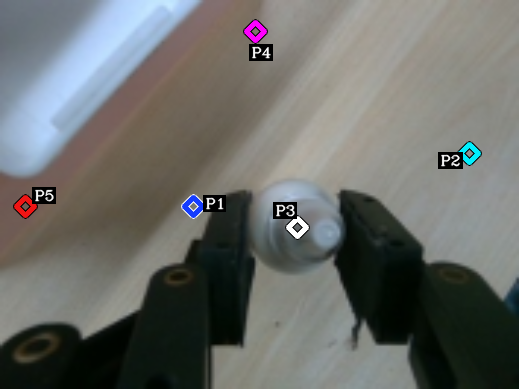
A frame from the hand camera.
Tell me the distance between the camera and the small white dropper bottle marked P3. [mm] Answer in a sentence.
Looking through the camera, the small white dropper bottle marked P3 is about 81 millimeters away.
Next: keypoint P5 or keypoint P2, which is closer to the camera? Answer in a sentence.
Comparing how far keypoint P5 and keypoint P2 are from the camera, the nearer is keypoint P5.
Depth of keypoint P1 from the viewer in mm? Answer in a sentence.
Keypoint P1 lies at roughly 156 millimeters from the camera.
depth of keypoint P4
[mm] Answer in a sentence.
The depth of keypoint P4 is 162 millimeters.
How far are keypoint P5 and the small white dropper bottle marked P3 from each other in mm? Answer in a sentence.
The segment joining keypoint P5 and the small white dropper bottle marked P3 has a length of 109 millimeters.
